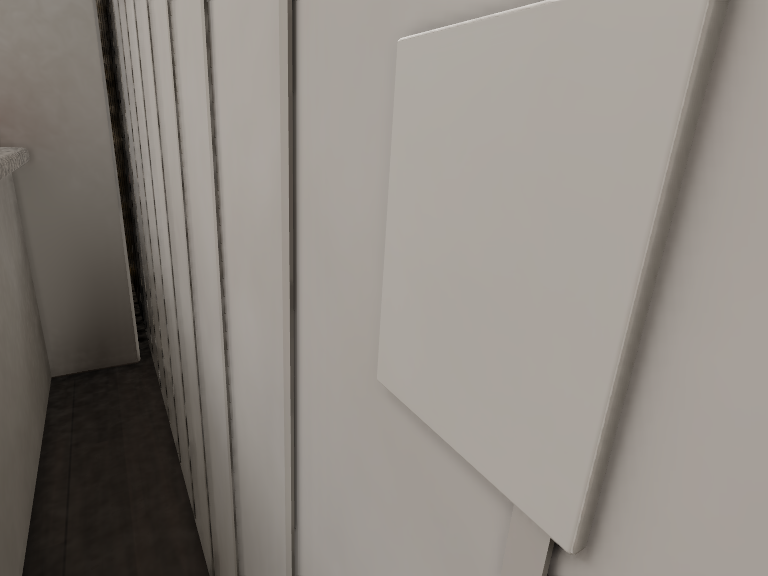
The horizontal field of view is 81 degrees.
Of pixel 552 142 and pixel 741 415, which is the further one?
pixel 552 142

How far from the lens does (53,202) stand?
1.71 meters

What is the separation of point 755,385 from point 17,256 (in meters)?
1.94

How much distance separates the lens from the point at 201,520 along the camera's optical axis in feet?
3.65

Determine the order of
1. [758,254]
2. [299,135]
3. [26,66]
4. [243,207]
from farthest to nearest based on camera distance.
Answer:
1. [26,66]
2. [243,207]
3. [299,135]
4. [758,254]

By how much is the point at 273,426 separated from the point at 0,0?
188.3cm

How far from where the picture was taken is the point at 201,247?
0.67 metres

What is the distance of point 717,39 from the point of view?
0.10 meters

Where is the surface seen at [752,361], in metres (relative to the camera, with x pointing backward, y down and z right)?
(-0.099, 0.016, 0.081)

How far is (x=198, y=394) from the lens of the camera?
84.8cm

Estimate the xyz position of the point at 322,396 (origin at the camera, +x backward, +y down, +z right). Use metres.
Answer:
(-0.322, 0.077, -0.044)

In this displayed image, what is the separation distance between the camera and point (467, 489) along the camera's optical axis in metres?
0.19

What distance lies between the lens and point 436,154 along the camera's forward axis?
172 mm

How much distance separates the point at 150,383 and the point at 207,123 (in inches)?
66.21

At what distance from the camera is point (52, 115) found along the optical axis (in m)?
1.63

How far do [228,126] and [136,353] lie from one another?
6.240 ft

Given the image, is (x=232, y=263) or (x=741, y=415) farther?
(x=232, y=263)

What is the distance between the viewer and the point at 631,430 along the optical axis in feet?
0.41

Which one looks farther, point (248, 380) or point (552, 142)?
point (248, 380)

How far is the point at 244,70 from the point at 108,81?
110.20 inches

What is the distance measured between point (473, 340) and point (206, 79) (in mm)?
465

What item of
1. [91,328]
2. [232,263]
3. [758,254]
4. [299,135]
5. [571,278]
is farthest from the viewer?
[91,328]

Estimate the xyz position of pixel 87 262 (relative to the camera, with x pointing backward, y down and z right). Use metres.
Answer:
(-1.826, -0.103, -1.201)
